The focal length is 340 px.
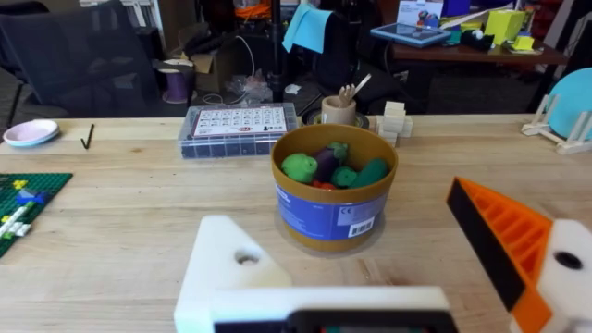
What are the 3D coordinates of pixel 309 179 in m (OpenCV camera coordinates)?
(0.016, 0.010, 0.329)

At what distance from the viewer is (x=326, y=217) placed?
0.334m

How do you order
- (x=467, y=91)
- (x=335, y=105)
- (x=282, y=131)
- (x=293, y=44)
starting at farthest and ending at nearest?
(x=467, y=91), (x=293, y=44), (x=335, y=105), (x=282, y=131)

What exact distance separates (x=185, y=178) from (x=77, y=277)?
0.190 metres

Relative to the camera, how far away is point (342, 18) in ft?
5.288

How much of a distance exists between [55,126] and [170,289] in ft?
1.497

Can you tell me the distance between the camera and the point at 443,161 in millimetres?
532

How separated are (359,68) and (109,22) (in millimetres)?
1182

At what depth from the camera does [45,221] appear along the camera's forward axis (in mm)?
425

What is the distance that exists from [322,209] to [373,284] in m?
0.096

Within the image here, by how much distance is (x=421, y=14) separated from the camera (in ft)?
5.298

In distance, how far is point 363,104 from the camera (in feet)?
5.460

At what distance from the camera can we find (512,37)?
56.55 inches

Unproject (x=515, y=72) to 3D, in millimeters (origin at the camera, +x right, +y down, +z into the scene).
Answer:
(2117, -927, 3206)

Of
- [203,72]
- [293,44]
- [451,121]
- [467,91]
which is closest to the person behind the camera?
[451,121]

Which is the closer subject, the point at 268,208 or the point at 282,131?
the point at 268,208

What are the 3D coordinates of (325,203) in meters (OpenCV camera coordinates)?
(0.030, 0.032, 0.323)

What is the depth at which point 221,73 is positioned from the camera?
2263 millimetres

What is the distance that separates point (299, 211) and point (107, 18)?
130.5cm

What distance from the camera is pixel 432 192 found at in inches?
18.44

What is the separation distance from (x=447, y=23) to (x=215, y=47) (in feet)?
4.544

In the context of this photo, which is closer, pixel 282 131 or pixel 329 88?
pixel 282 131

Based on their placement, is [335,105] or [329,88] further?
[329,88]
